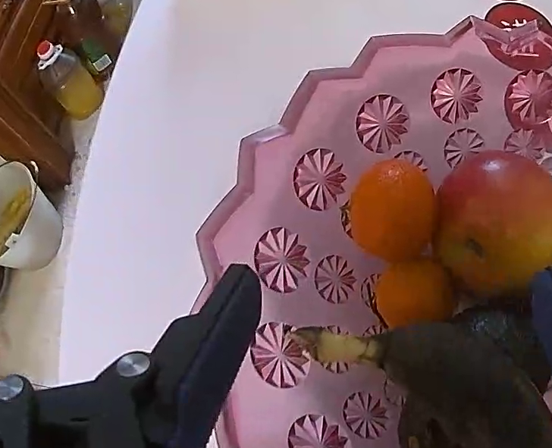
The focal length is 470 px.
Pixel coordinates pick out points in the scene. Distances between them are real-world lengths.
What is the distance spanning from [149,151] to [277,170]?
125 mm

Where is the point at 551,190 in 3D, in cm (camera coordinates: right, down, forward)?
(11.9, -1.2, 17.8)

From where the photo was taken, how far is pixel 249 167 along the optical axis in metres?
0.207

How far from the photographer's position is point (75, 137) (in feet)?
4.205

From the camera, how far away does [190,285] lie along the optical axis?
0.264 meters

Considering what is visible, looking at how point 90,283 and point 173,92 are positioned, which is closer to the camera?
point 90,283

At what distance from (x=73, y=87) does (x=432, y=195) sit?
124.1 centimetres

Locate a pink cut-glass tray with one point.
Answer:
[274, 140]

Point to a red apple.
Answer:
(501,224)

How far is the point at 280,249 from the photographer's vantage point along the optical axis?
212mm

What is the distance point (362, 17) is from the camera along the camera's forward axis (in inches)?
12.10

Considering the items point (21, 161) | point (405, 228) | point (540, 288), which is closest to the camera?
point (540, 288)

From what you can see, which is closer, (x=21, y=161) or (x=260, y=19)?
(x=260, y=19)

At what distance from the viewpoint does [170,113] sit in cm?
30.9

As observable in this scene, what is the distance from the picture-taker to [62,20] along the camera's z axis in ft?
3.743

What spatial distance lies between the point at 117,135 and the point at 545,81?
276mm

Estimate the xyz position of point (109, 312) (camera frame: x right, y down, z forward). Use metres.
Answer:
(-0.102, 0.055, 0.268)

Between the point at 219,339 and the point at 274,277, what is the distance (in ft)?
0.367

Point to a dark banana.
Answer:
(493,421)

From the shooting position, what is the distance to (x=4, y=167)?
3.515 ft
